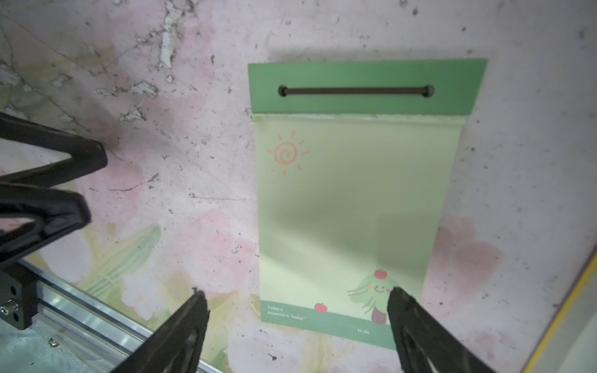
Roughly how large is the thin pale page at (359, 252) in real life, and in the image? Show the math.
Real size ≈ 12.3 cm
Edge pixels: (359, 115), (359, 340)
Apparent size = 340 - 115 = 225 px
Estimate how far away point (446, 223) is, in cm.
11.1
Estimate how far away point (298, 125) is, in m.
0.099
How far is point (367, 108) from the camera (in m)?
0.088
